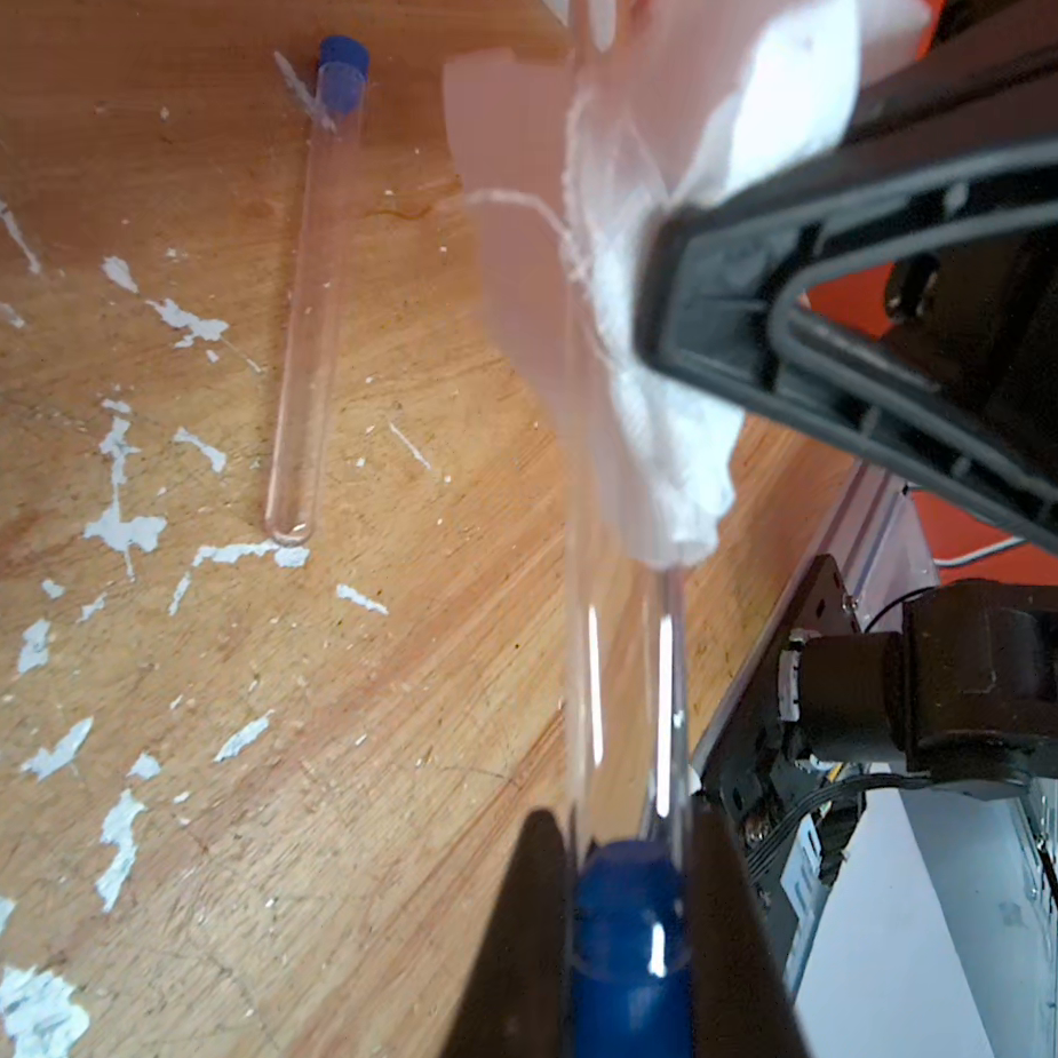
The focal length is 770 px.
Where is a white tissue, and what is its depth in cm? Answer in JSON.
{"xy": [724, 93], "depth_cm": 7.2}
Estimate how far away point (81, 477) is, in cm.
18.4
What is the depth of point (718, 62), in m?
0.07
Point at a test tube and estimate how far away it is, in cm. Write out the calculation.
Location: (343, 60)
Edge pixels: (287, 544), (347, 38)
Size in the image = sqrt((347 - 287)**2 + (544 - 38)**2) = 510 px
Actual size ~ 15.8 cm
Depth = focal length * actual size / size in the image = 770 * 15.8 / 510 = 23.9 cm
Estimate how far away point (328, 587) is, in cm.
22.9
